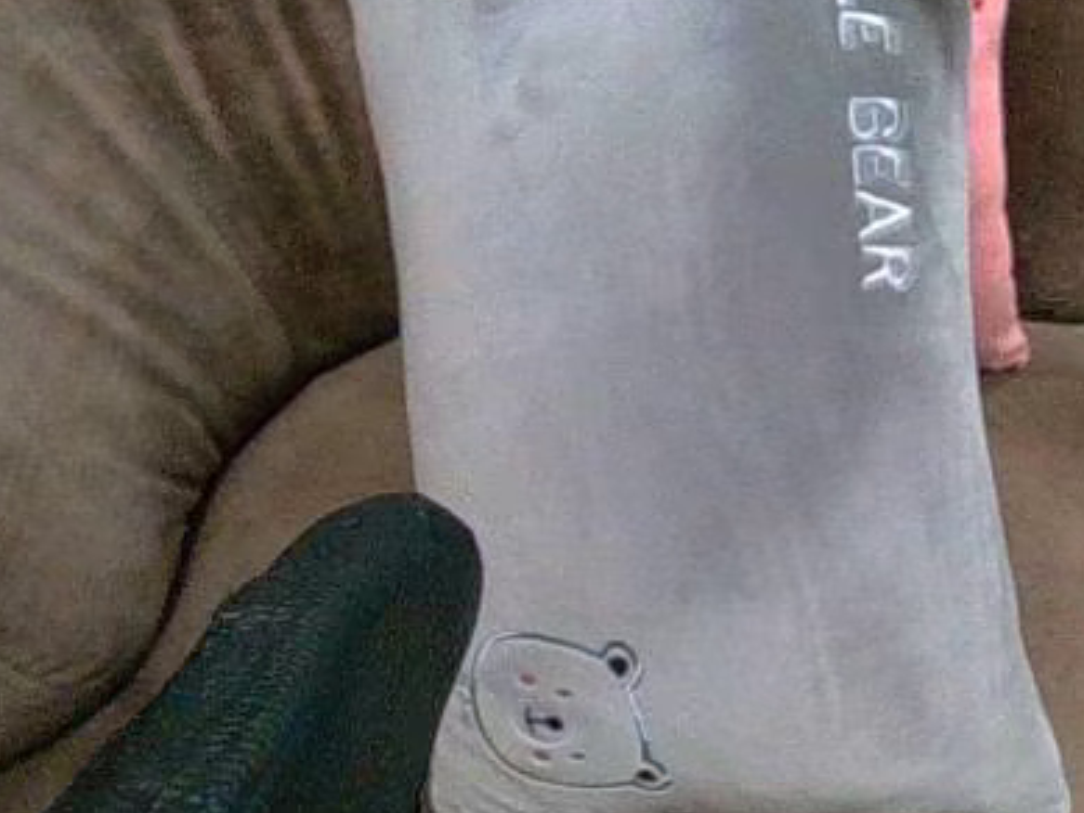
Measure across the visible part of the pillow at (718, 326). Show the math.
True size ≈ 22.5 cm
Opposite edges: (408, 360), (968, 300)
Apparent size = √((968 − 408)² + (360 − 300)²) = 563 px
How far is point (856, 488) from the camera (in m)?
0.435
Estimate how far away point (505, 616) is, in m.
0.459
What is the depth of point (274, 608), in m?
0.076
